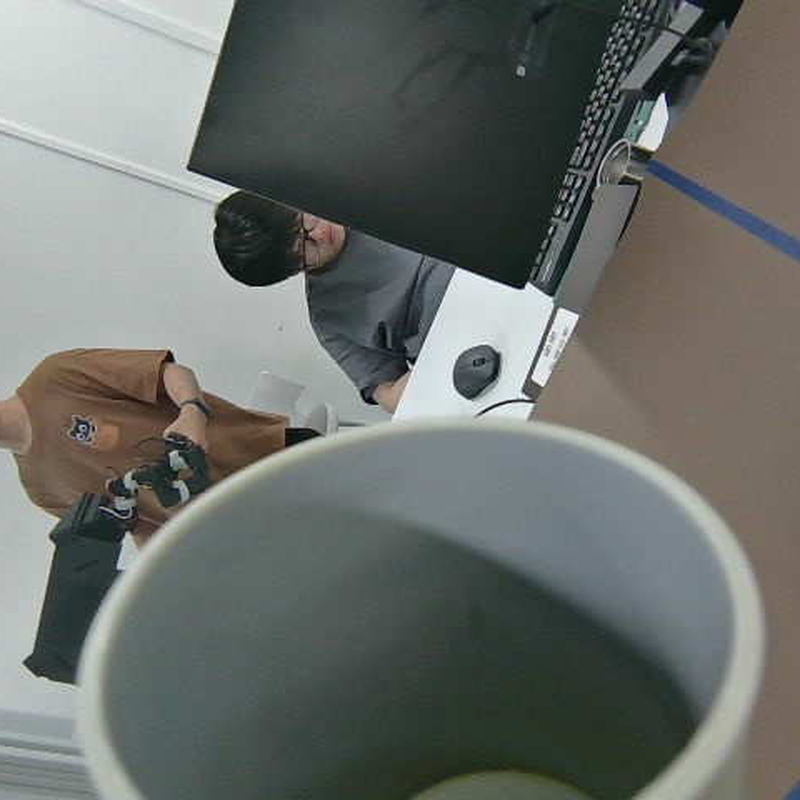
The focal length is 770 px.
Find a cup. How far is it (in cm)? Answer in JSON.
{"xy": [437, 609], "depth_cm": 15.5}
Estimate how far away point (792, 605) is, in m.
0.382
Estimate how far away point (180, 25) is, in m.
2.232
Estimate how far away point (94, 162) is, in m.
2.367
